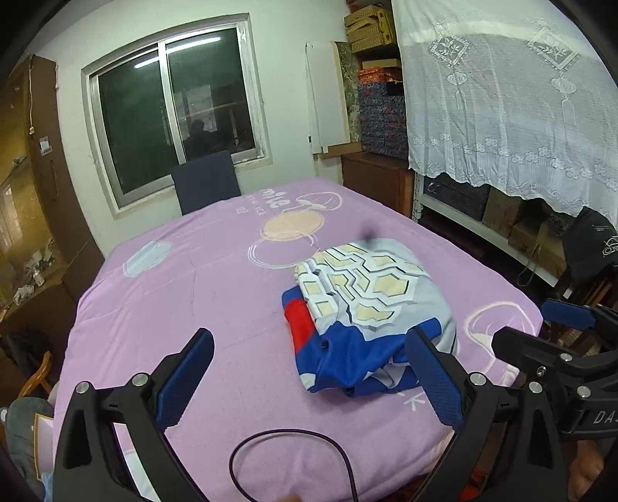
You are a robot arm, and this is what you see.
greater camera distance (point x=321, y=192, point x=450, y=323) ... Point x=321, y=192.
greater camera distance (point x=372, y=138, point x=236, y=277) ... Point x=372, y=138.
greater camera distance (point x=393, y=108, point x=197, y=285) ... Point x=393, y=108.
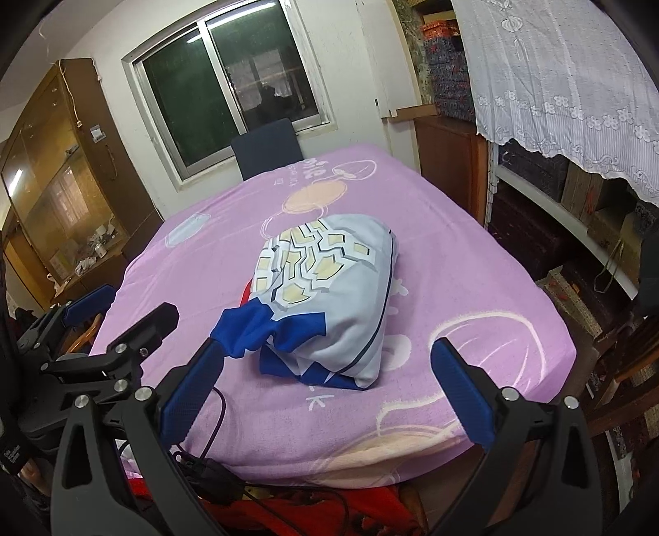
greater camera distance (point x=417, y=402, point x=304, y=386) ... Point x=304, y=386.
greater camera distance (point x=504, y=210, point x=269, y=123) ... Point x=269, y=123.
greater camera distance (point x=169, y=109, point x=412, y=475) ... Point x=169, y=109.
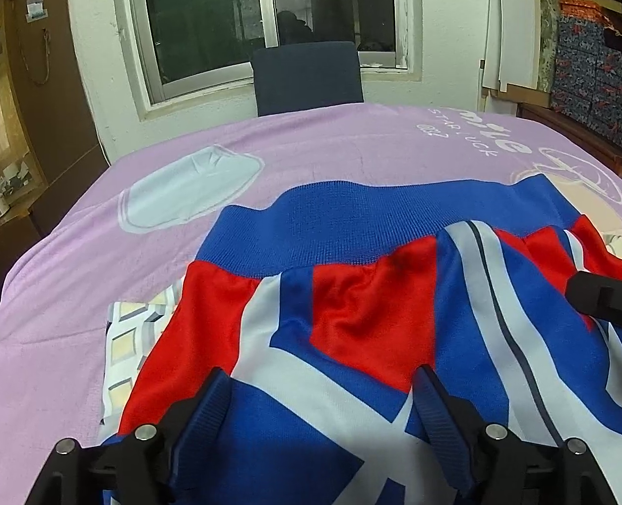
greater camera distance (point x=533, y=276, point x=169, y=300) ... Point x=169, y=300.
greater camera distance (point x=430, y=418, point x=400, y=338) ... Point x=400, y=338.
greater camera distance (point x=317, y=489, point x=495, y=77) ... Point x=495, y=77.
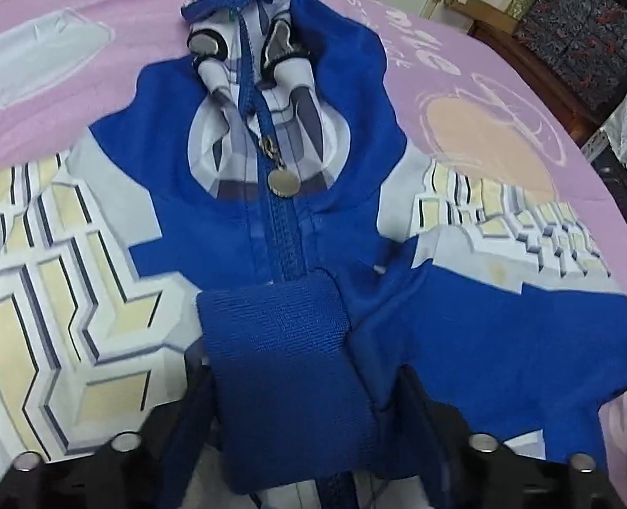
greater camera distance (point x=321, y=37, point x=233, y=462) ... Point x=321, y=37.
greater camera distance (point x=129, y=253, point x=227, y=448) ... Point x=129, y=253.
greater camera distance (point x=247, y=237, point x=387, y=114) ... Point x=387, y=114.
